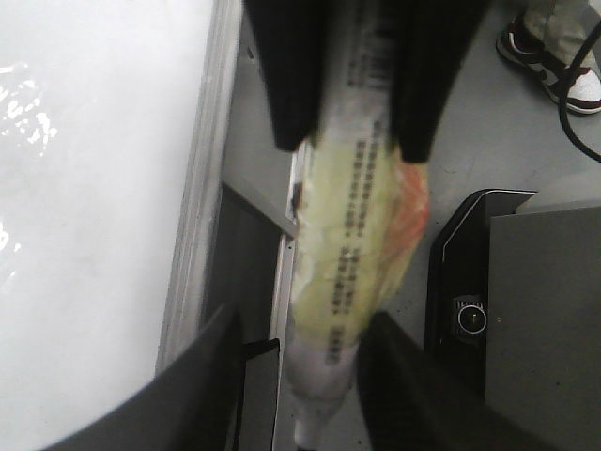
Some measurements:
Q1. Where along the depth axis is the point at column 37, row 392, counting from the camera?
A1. about 20.1 cm

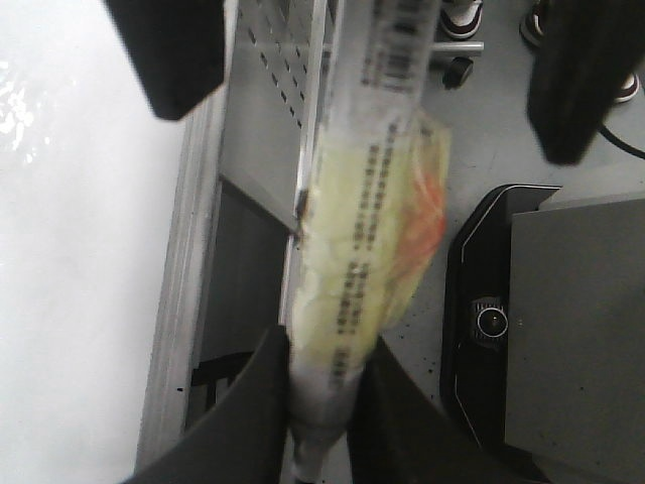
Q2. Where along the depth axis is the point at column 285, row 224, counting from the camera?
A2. about 56.1 cm

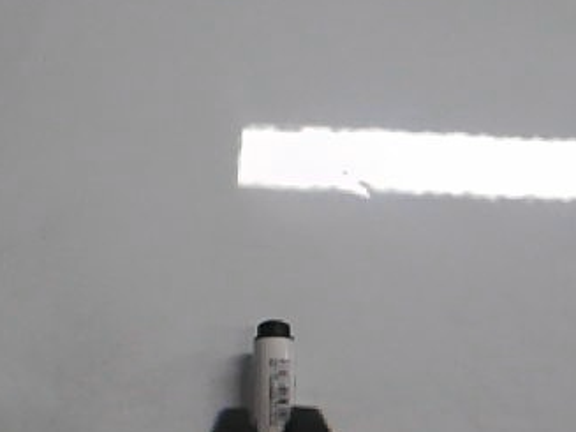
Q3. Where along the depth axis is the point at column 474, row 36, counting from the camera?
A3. about 40.9 cm

